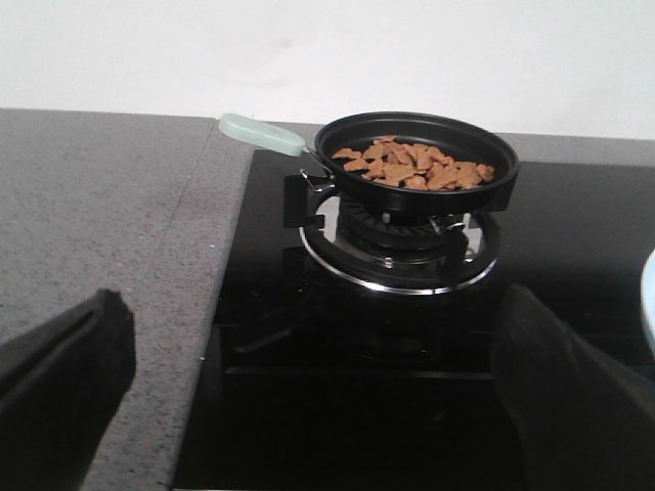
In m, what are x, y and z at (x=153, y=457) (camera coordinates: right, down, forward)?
(-0.094, 0.126, 0.271)

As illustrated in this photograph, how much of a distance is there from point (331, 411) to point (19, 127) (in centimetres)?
53.8

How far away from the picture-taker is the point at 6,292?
1.210 ft

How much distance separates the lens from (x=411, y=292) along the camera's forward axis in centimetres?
38.4

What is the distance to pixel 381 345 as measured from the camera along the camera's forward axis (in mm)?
343

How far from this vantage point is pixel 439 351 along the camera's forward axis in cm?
34.2

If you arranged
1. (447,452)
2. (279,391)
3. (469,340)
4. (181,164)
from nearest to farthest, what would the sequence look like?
(447,452) → (279,391) → (469,340) → (181,164)

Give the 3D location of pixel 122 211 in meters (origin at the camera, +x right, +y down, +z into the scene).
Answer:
(-0.192, -0.011, 0.469)

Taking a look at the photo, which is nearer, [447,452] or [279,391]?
[447,452]

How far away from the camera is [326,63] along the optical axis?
64.5 centimetres

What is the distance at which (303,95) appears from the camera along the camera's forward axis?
0.67m

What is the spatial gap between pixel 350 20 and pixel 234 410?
0.49 meters

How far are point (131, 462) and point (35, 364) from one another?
232 mm

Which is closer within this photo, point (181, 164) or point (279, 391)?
point (279, 391)

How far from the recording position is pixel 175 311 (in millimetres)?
363

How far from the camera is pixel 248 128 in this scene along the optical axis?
1.169 ft

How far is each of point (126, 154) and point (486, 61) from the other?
458 mm

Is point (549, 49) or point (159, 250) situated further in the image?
point (549, 49)

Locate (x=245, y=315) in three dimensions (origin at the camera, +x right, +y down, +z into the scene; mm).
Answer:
(-60, 67, 360)

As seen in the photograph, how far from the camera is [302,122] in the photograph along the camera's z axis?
0.69 m

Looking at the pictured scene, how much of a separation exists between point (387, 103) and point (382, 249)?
328 millimetres

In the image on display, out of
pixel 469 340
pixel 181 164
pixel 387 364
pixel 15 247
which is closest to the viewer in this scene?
pixel 387 364

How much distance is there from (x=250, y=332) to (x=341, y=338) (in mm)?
63
